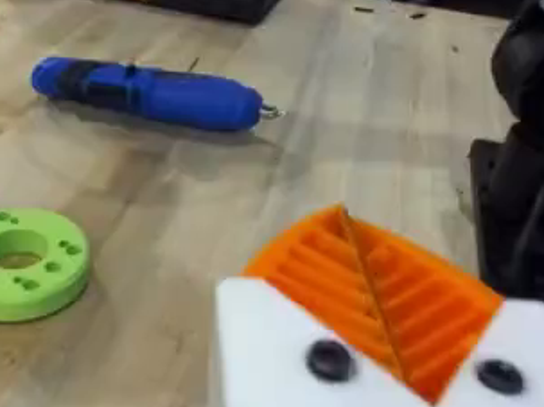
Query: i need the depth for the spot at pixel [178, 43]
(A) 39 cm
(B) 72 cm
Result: B
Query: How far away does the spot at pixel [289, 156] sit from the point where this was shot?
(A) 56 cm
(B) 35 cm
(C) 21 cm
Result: A
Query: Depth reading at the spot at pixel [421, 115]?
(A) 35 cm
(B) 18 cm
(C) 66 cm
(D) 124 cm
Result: C
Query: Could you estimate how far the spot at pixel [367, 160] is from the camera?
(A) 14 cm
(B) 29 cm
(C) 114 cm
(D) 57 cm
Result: D
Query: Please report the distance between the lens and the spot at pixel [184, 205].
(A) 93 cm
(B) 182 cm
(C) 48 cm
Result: C
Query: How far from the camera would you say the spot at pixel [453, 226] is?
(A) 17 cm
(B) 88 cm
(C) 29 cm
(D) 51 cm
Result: D
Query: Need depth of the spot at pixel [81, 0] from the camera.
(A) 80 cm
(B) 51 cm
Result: A
